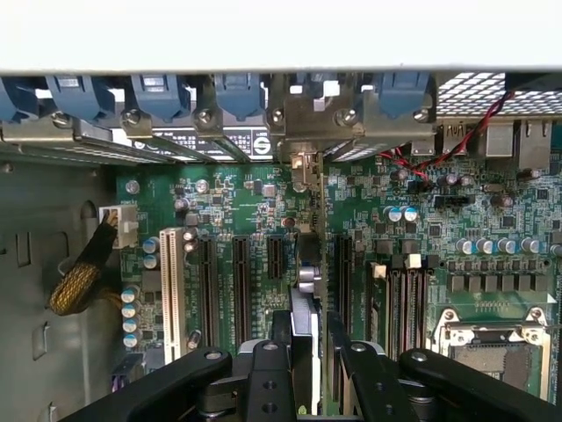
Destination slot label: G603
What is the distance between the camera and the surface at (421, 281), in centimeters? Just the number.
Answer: 21.0
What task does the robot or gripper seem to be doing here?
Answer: Working on parts inside a computer
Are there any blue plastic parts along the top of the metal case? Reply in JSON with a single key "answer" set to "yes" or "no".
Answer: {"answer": "yes"}
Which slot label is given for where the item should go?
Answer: G603
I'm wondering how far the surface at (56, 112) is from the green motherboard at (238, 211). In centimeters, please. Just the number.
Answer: 12.2
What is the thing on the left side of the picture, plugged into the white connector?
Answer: A bundled cable in braided sleeving
